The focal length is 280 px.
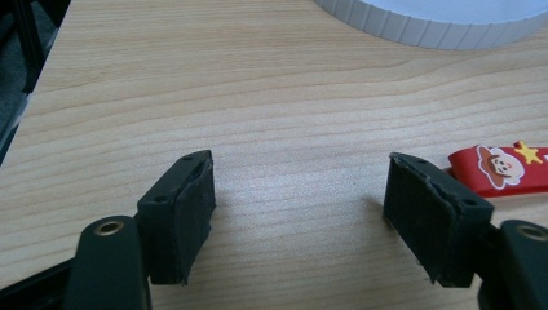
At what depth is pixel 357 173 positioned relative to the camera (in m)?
0.114

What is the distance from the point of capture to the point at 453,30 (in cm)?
14.2

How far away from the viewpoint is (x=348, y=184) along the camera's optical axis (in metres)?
0.111

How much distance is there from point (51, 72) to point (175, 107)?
70 millimetres

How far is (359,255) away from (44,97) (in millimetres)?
156

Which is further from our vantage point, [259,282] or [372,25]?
[372,25]

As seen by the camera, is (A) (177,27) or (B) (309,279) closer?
(B) (309,279)

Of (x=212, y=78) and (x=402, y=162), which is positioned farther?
(x=212, y=78)

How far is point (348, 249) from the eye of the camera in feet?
0.324

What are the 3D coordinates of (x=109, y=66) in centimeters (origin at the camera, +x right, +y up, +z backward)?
(-8.4, 4.5, -14.2)

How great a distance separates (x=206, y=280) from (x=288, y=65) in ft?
0.348

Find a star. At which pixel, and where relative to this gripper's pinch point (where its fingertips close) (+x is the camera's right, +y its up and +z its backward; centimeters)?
(529, 153), offset (8.8, 0.8, 0.7)

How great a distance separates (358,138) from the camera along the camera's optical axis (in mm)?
122

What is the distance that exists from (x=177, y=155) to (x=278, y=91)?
0.056 metres

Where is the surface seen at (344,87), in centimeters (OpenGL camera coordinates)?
(3.4, 3.3, -13.7)

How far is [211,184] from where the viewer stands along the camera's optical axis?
0.087 m

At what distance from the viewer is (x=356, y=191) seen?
0.110 metres

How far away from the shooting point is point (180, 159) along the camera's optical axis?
0.084 m
